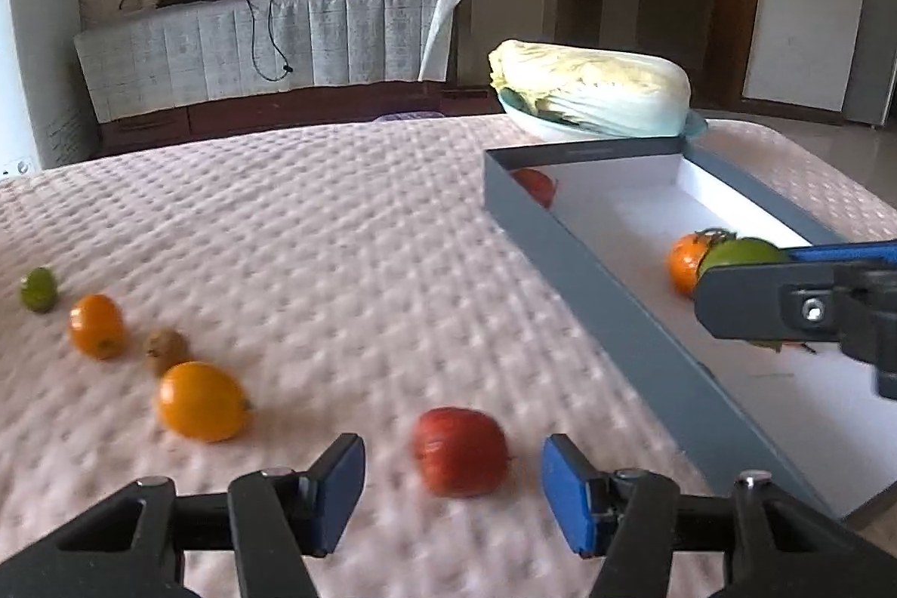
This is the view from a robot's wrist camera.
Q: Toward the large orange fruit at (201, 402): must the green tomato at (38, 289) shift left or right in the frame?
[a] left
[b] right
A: b
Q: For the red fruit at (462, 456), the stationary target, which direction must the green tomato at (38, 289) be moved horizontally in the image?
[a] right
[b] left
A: a
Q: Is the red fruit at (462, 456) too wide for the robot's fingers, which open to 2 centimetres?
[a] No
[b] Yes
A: b
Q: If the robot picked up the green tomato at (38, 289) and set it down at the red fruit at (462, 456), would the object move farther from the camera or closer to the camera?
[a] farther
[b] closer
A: b
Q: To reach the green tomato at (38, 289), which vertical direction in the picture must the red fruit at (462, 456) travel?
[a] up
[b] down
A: a
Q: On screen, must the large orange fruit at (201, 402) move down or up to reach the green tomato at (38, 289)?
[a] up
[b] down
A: a
